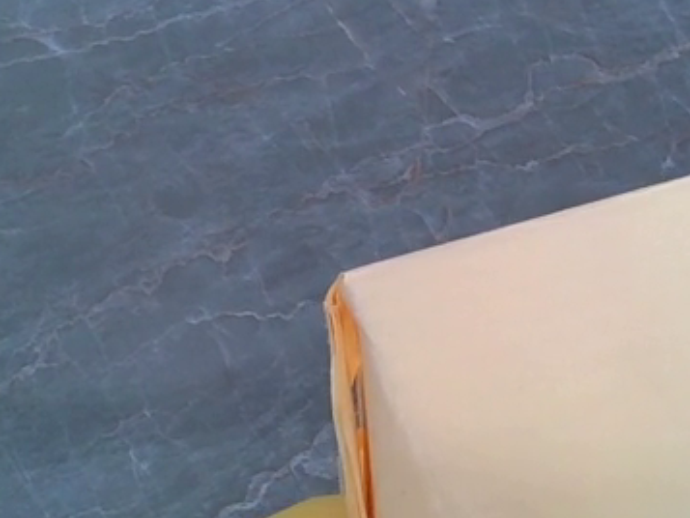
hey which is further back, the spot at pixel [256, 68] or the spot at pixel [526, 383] The spot at pixel [256, 68].
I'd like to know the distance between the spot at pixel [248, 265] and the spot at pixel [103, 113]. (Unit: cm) Approx. 7.1cm.
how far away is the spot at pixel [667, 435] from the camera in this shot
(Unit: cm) Approx. 6.5cm.
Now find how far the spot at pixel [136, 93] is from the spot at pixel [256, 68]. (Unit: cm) Approx. 4.1cm.
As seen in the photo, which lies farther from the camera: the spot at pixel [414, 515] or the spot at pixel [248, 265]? The spot at pixel [248, 265].
